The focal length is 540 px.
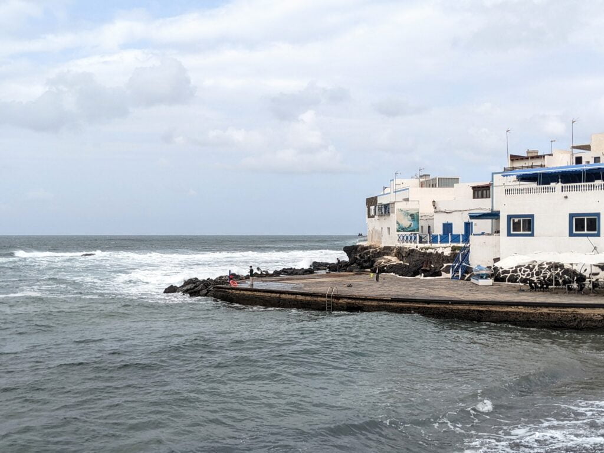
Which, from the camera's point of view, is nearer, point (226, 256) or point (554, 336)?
point (554, 336)

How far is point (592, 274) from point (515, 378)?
13597 mm

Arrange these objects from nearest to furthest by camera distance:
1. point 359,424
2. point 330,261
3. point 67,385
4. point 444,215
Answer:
point 359,424
point 67,385
point 444,215
point 330,261

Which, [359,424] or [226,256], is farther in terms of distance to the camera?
[226,256]

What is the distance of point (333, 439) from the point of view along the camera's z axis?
35.6 feet

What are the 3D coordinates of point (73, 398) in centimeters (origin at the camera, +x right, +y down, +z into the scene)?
(-585, 439, 1369)

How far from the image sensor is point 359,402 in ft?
42.3

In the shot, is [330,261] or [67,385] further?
[330,261]

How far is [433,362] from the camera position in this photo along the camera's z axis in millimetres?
16312

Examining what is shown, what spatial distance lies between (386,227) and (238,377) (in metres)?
35.9

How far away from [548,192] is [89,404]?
24.2 meters

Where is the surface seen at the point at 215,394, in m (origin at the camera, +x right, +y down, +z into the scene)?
(-2.21, 4.31, 13.72)

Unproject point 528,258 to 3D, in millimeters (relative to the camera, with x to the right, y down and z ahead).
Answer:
(10250, 1466, 24188)

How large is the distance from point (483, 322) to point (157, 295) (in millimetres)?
21025

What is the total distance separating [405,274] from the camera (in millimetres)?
34406

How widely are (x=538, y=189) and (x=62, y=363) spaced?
2391 cm

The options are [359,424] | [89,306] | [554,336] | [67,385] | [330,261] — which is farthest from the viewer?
[330,261]

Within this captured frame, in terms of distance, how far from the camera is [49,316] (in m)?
26.9

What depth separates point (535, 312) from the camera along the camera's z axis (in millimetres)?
21578

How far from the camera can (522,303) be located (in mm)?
21953

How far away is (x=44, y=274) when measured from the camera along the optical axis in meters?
51.0

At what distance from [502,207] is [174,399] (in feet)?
72.4

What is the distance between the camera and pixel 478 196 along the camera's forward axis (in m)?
43.0
